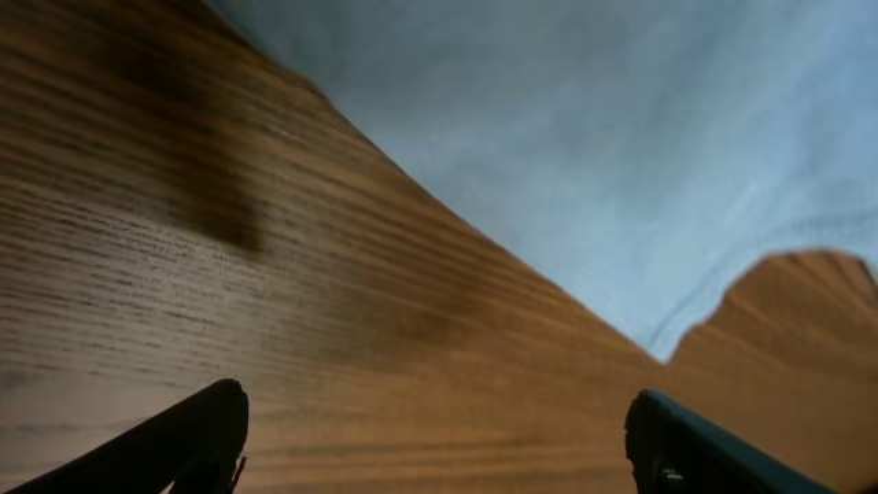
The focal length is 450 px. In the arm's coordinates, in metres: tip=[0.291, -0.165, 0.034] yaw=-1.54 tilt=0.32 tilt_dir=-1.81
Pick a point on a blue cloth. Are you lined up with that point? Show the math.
Blue cloth: pixel (641, 132)
Where the gripper would land: (392, 289)
Offset right in the image ≈ 0.074 m
Offset up in the image ≈ 0.042 m
Image right, in the arm's axes = (cos(yaw), sin(yaw)) = (cos(-1.54), sin(-1.54)) = (0.031, -1.000)
Image up, in the arm's axes = (-sin(yaw), cos(yaw)) = (1.000, 0.031)
Move = offset right * image right + offset up * image up = 0.074 * (0.031, -1.000) + 0.042 * (1.000, 0.031) = (0.044, -0.073) m
Target = tip + move = (0.291, -0.165) + (0.044, -0.073) = (0.335, -0.238) m
Length of the move = sqrt(0.044^2 + (-0.073)^2) = 0.085 m
Lined up (within 0.02 m)? 0.085 >= 0.02, so no
